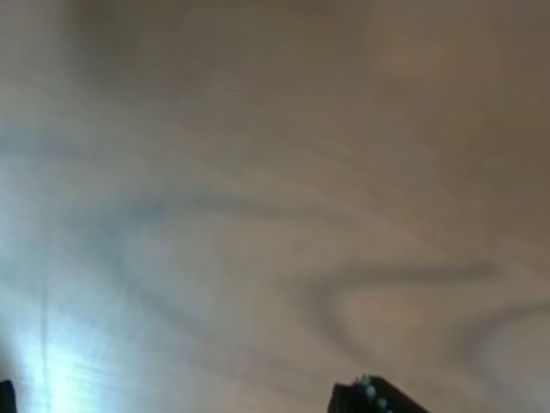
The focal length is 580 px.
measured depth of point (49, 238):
23.9 cm
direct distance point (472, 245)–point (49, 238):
21.1 cm
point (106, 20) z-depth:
22.4 cm
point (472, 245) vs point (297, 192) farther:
point (472, 245)
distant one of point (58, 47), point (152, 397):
point (152, 397)
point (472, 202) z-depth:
31.0 cm
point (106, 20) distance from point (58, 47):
2.2 cm
